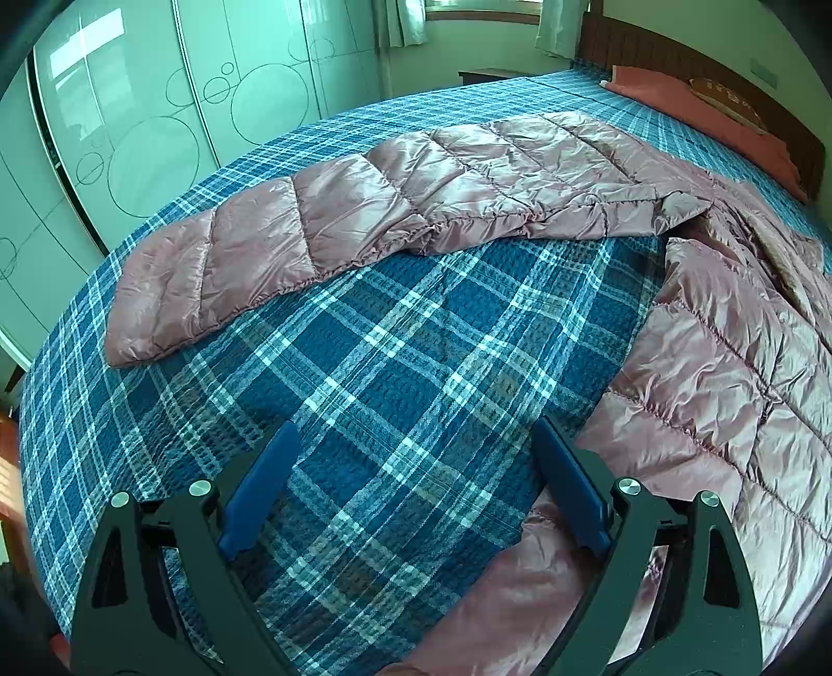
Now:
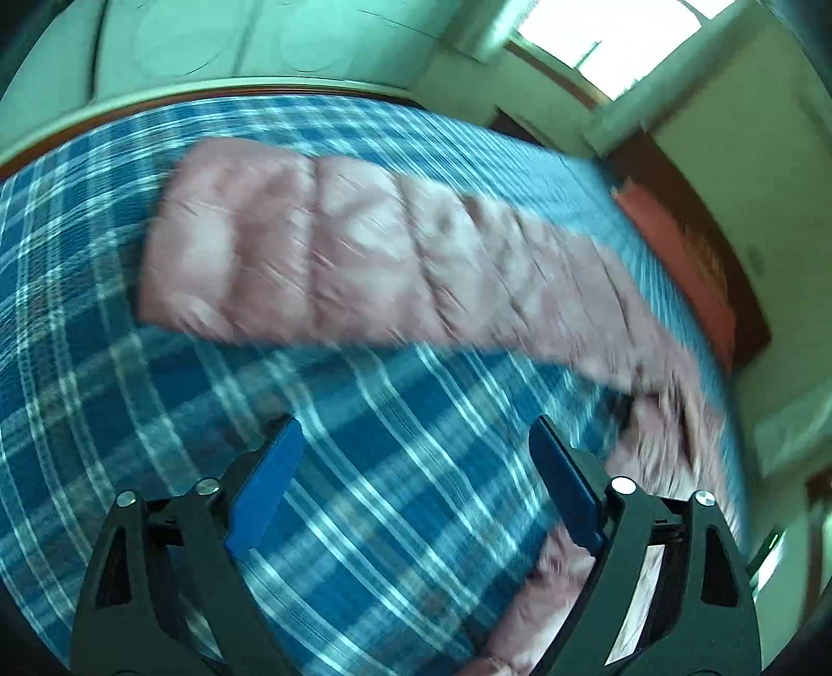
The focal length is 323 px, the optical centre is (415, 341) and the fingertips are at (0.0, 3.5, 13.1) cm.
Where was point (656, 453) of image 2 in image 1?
[724, 297]
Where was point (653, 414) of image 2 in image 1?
[699, 248]
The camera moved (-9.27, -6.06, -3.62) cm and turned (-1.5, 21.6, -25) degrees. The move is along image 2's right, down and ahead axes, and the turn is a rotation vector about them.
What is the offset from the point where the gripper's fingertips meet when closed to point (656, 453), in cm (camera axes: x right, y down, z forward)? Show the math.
In image 1: (724, 297)
Lens distortion: too large to triangulate
Depth: about 20.1 cm
Right of the camera: about 20.1 cm
Down from the camera: about 9.4 cm
From the fingertips = (right, down, depth) - fingertips = (20.1, 9.4, 20.1) - (0.0, 3.5, 13.1) = (20.1, 5.9, 7.0) cm
Would the fingertips close on that exact spot? no
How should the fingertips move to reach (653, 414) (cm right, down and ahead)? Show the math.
In image 1: (699, 248)
Lens distortion: large, but it has little effect on this depth
Without the rotation = (699, 248) rotated by (1.5, -21.6, 25) degrees = (544, 339)
Parallax in x = 544 - 653 = -109 px
Pixels from centre = 544 - 415 = 129 px
Depth = (focal length * move right - pixels from centre * move ahead) / parallax = (323 * (-9.27) - 129 * (-3.62)) / (-109) = (-2994.21 - (-466.98)) / (-109) = -2527.23 / (-109) = 23.2 cm
Right of the camera: about 22.0 cm
Down from the camera: about 6.7 cm
From the fingertips = (right, down, depth) - fingertips = (22.0, 6.7, 23.2) - (0.0, 3.5, 13.1) = (22.0, 3.2, 10.1) cm
Would the fingertips close on that exact spot? no
